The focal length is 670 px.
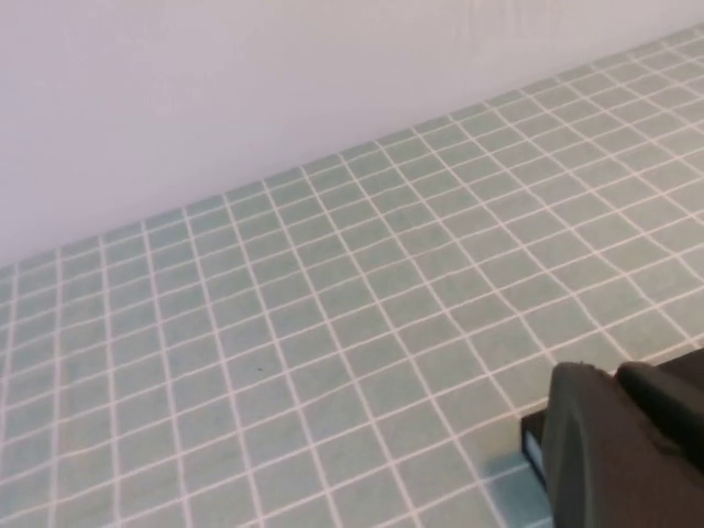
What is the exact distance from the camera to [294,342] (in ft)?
1.942

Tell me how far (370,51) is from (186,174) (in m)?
0.257

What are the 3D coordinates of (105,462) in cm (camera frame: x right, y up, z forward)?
(-19.4, -14.6, 53.5)

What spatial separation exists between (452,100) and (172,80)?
0.343 metres

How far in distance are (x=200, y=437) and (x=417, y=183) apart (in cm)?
36.9

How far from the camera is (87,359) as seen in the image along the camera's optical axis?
63.5cm

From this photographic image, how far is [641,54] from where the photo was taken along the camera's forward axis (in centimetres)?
85.7

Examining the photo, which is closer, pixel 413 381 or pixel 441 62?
pixel 413 381

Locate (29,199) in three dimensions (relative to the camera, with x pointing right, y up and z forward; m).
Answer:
(-0.358, 0.089, 0.754)

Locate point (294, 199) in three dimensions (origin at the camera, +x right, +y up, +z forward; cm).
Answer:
(-6.3, 9.2, 77.1)

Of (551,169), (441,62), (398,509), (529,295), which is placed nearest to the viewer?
(398,509)

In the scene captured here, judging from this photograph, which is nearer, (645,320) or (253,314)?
(645,320)

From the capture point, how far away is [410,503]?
1.478 ft

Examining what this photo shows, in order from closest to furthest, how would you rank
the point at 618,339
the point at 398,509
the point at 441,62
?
the point at 398,509 → the point at 618,339 → the point at 441,62

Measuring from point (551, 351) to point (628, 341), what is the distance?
5.7cm

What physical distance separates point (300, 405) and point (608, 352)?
9.51 inches

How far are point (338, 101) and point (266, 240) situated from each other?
0.200 metres

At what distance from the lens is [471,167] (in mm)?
743

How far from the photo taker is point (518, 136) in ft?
2.526

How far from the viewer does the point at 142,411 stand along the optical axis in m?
0.568

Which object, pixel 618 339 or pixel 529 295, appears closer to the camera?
pixel 618 339

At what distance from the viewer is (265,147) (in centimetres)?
80.0

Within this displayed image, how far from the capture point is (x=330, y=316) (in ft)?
1.994
